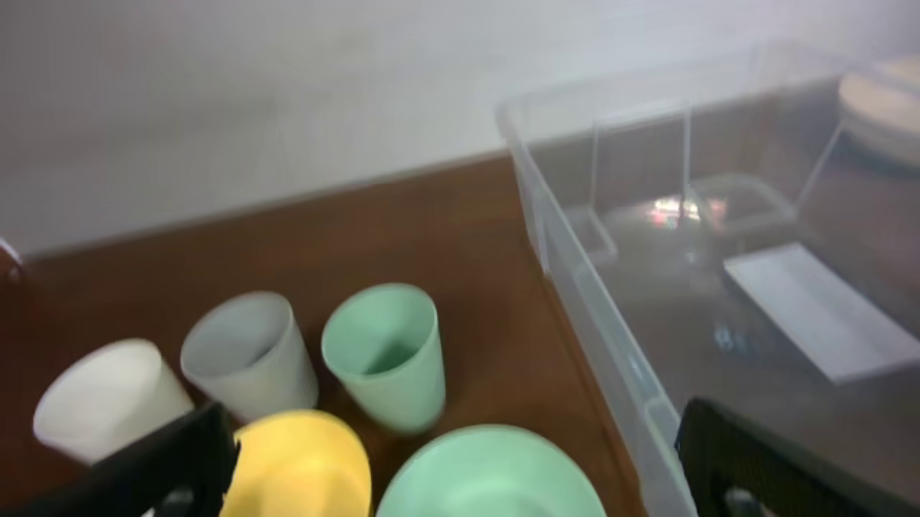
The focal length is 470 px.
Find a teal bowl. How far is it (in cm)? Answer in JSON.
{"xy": [490, 471], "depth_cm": 28.6}
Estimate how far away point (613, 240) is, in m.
0.450
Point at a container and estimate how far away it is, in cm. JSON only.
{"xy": [707, 196], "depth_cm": 47.7}
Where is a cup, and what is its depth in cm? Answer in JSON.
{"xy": [381, 339], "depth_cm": 35.0}
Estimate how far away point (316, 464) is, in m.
0.312
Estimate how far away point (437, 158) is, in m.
0.624
